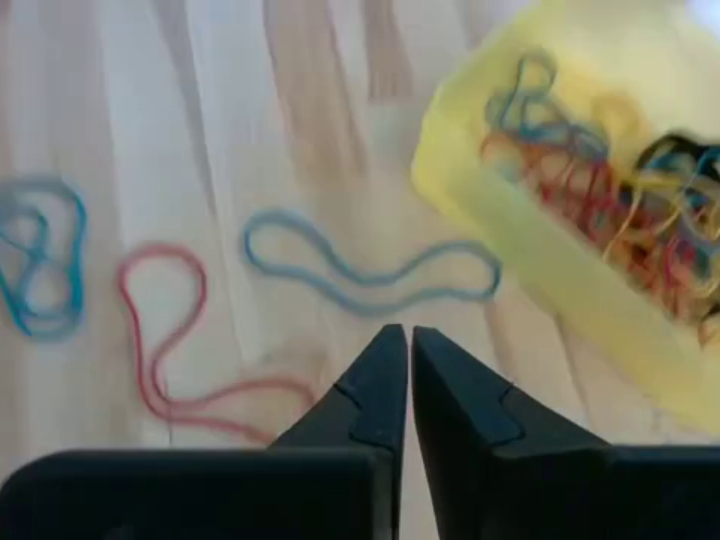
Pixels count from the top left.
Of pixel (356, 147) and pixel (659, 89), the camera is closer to pixel (356, 147).
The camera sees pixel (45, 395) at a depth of 0.209 meters.
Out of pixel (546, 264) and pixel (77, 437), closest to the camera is pixel (77, 437).
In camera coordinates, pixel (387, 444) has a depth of 0.060 meters.
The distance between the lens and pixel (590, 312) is 0.255 meters.
